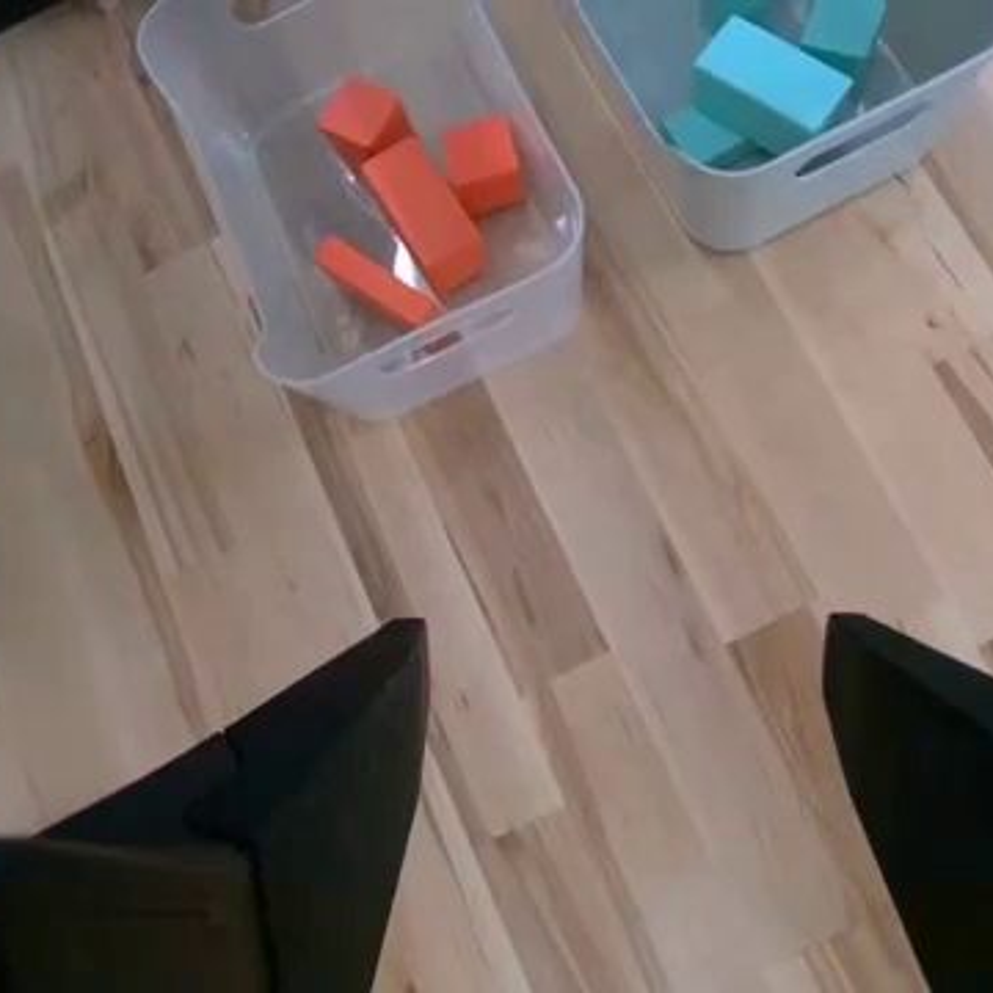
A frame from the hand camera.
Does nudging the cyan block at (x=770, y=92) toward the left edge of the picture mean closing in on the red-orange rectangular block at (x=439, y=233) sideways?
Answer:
yes
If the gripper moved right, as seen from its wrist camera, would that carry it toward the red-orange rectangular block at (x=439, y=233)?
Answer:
no
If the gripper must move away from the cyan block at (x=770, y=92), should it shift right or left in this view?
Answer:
left
